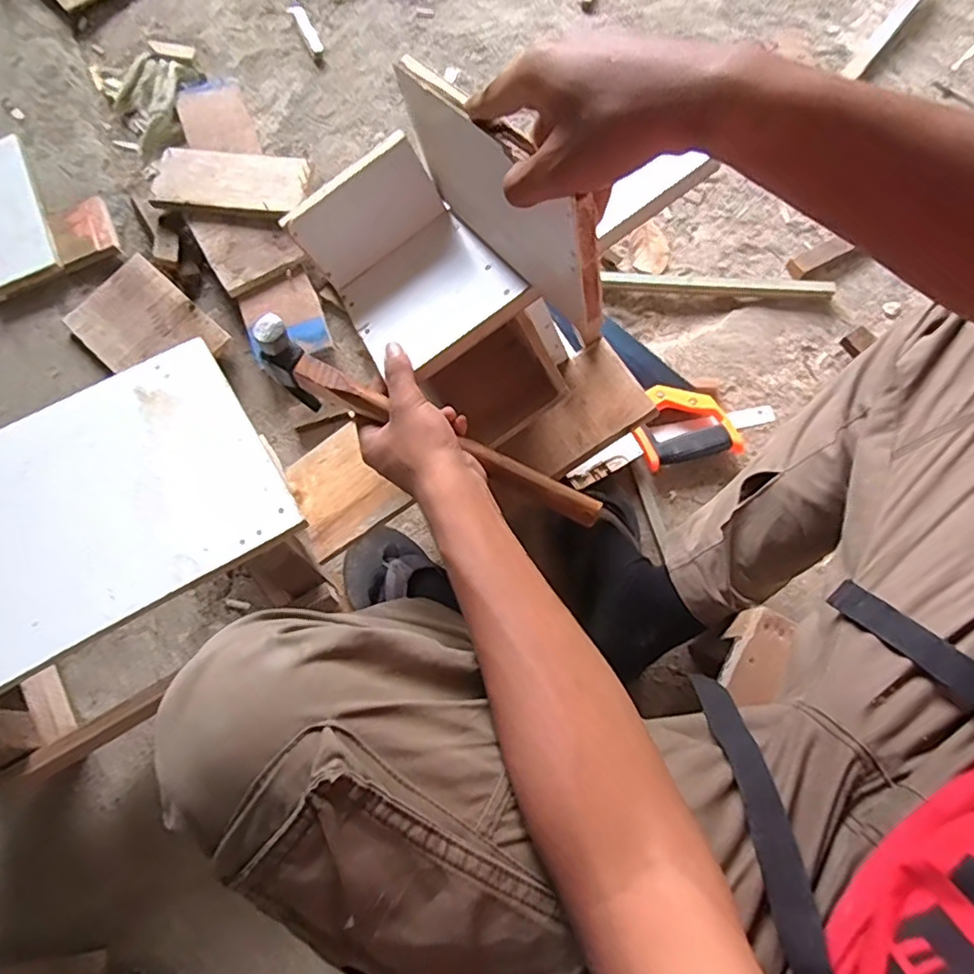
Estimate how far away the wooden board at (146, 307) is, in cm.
84.9
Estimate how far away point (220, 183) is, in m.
0.892
